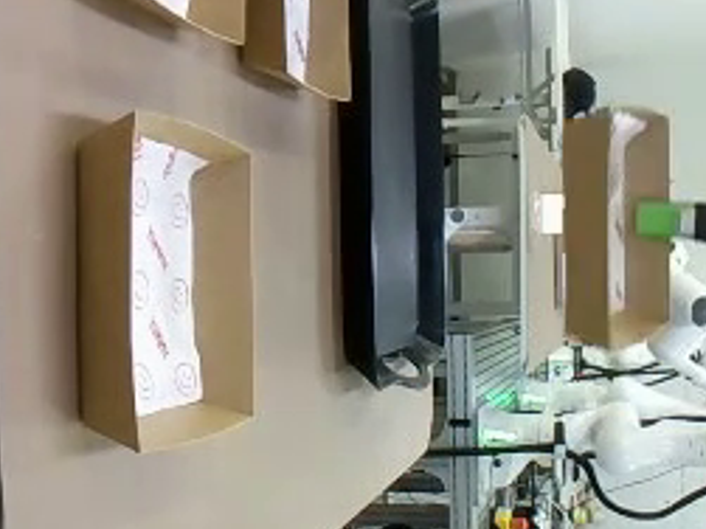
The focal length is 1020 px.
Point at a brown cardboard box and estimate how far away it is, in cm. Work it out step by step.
Position in the image: (220, 184)
Endpoints: (165, 116), (165, 448)
Apparent span = 448 - 116 = 332 px
Physical span: about 15.9 cm
Depth = focal length * physical span / apparent span = 1020 * 15.9 / 332 = 48.8 cm
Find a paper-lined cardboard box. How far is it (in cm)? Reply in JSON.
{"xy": [282, 57], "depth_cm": 58.5}
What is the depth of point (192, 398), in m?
0.53
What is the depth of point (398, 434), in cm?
97.0
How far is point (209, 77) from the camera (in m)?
0.54
